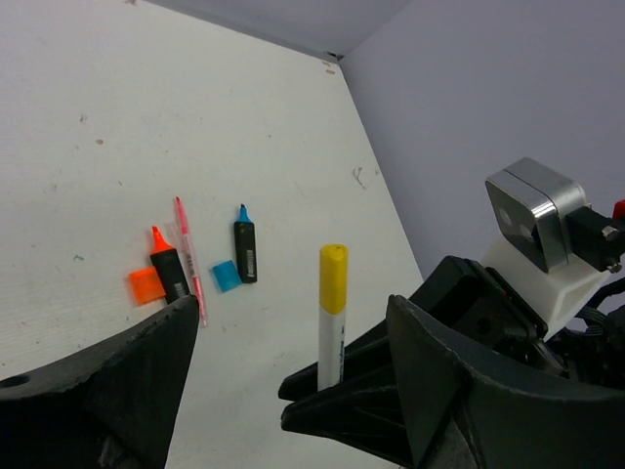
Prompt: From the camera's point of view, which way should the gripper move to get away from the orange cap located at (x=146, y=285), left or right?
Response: Right

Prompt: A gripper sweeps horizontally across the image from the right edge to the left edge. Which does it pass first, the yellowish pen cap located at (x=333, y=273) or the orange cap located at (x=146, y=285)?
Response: The yellowish pen cap

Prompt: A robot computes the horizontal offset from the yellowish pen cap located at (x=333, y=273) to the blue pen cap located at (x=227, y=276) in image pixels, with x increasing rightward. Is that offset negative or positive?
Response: Negative

